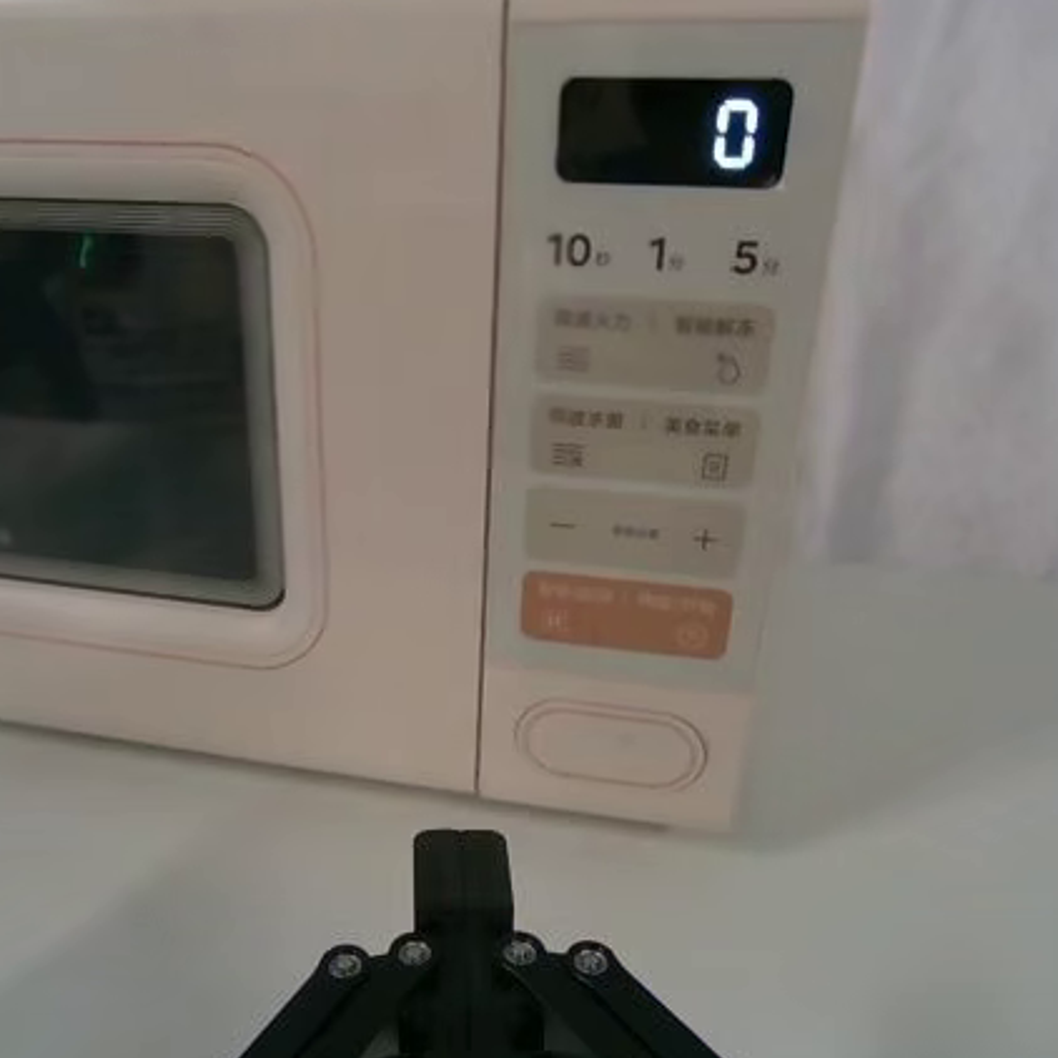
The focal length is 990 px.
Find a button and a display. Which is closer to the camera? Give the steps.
Button: at (643, 748), depth ≈ 30.1 cm
Display: at (625, 131), depth ≈ 23.2 cm
Depths: 23.2 < 30.1
Answer: display
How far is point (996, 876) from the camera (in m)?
0.312
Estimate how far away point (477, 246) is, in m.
0.251
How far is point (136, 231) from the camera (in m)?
0.274
